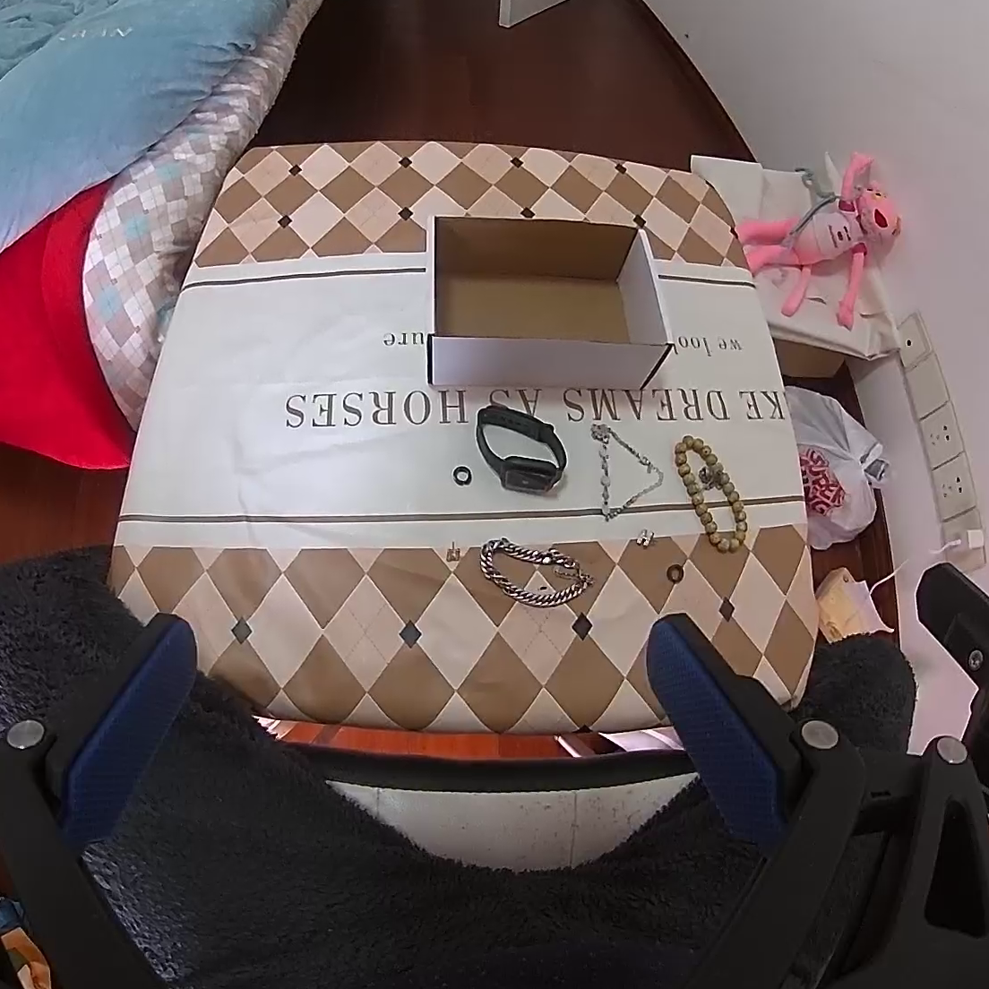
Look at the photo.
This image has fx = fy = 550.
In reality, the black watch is 2.8 inches wide.
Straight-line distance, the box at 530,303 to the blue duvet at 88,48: 22.8 inches.
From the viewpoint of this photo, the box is 18.0 inches away.
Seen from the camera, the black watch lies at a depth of 14.8 inches.
